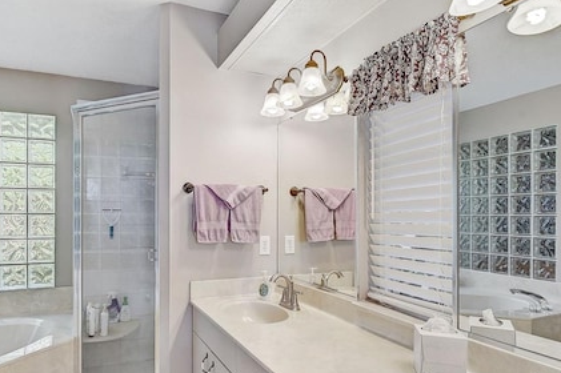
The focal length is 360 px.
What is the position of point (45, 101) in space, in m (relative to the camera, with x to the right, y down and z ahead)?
(-2.02, -0.72, 2.99)

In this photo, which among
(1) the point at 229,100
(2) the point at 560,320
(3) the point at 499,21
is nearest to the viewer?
(2) the point at 560,320

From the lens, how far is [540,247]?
3.57 ft

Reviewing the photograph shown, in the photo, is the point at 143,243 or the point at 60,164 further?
the point at 60,164

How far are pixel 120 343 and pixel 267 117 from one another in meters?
1.92

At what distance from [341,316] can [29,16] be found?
2540mm

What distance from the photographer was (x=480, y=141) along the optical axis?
1.30m

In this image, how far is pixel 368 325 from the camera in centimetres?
158

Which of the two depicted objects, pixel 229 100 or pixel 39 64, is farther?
pixel 39 64

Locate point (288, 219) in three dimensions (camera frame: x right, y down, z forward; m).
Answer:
(0.04, 0.21, 2.29)

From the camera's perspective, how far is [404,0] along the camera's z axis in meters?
1.61

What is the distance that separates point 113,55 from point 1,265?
6.33 ft

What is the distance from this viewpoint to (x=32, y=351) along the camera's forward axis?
6.79 ft

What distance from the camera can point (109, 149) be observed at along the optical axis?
2.59m

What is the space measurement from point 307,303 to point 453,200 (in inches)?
39.9

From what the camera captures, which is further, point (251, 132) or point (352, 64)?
point (251, 132)

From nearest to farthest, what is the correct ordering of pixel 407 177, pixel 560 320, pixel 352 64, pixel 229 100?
pixel 560 320 → pixel 407 177 → pixel 352 64 → pixel 229 100

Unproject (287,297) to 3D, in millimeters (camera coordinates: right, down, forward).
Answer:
(28, 617, 1973)

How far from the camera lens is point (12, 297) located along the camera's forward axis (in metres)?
2.69

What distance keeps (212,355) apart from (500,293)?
125 centimetres

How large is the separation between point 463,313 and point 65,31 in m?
2.77

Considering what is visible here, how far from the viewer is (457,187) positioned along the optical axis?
53.3 inches

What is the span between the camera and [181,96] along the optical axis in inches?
83.9
